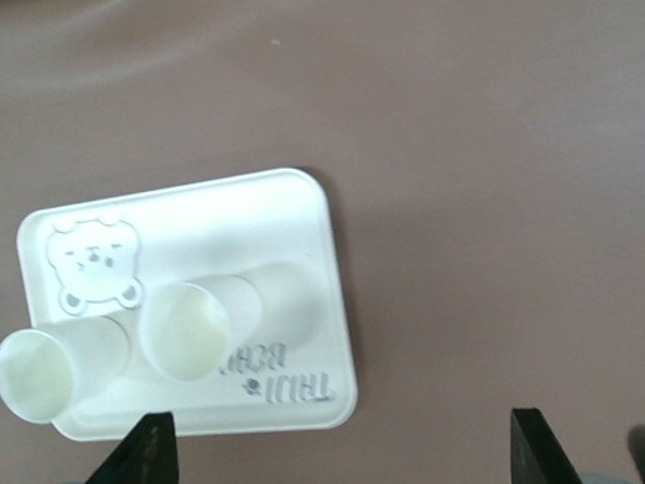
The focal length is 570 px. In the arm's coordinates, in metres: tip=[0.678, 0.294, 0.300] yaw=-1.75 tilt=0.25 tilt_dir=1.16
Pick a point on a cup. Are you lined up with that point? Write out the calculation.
Cup: pixel (56, 364)
Spot straight below the gripper: (454, 263)
Offset right in the image ≈ -0.313 m
Offset up in the image ≈ -0.078 m
Image right, in the arm's axes = (cos(yaw), sin(yaw)) = (cos(-1.75), sin(-1.75)) = (-0.178, -0.984)
Image up, in the arm's axes = (-sin(yaw), cos(yaw)) = (0.984, -0.178)
Move = offset right × image right + offset up × image up = -0.313 × (-0.178, -0.984) + (-0.078) × (0.984, -0.178) = (-0.021, 0.322) m
Goal = tip + move = (0.678, 0.294) + (-0.021, 0.322) = (0.657, 0.616) m
Length of the move = √((-0.021)² + 0.322²) = 0.323 m
Lined up (within 0.02 m)? 0.323 ≥ 0.02, so no
